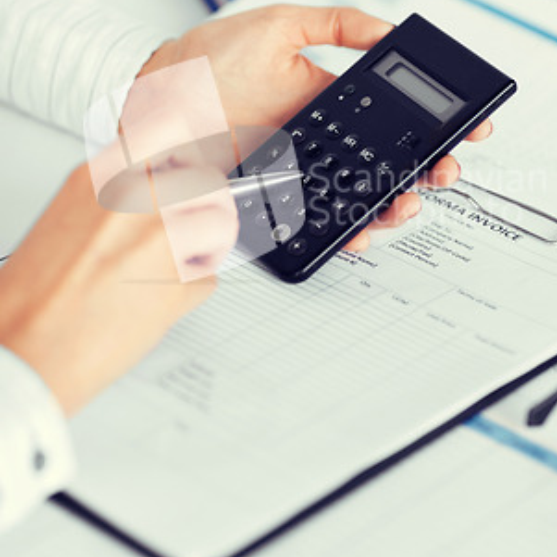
**Work out how far the black calculator is from the camera's viewpoint.
(A) 94 cm
(B) 152 cm
(C) 58 cm**
(C) 58 cm

**How far is the calculator display screen at (419, 86) from the calculator keypad at (322, 178)?
(A) 9 cm
(B) 5 cm
(C) 3 cm
(D) 16 cm**
(B) 5 cm

**How do the calculator keypad and pixel (346, 446) compare, which is closer to the camera?
(A) the calculator keypad
(B) pixel (346, 446)**
(B) pixel (346, 446)

**What's farther from the viewpoint: the calculator display screen or pixel (252, 467)?
(A) pixel (252, 467)
(B) the calculator display screen**
(B) the calculator display screen

**Quick one: depth of pixel (491, 350)?
(A) 53 cm
(B) 116 cm**
(A) 53 cm

